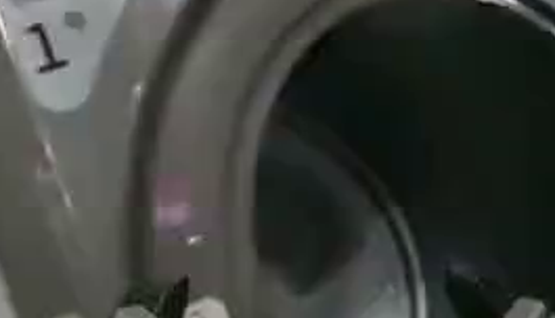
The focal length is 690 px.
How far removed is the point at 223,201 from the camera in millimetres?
440

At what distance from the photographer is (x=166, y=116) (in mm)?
438

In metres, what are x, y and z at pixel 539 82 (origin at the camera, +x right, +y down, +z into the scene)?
(0.239, -0.070, 0.621)

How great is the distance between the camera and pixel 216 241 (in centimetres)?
43.1

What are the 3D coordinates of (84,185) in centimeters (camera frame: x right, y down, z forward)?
(-11.4, 1.5, 41.4)

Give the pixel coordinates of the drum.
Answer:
[461, 199]

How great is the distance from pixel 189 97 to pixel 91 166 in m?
0.076

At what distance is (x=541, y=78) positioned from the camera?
24.39 inches

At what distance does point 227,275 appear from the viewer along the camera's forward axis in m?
0.427

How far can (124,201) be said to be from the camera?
41.8 centimetres

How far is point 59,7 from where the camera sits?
0.436m

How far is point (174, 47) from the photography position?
449 mm

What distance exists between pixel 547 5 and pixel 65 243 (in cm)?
46.2
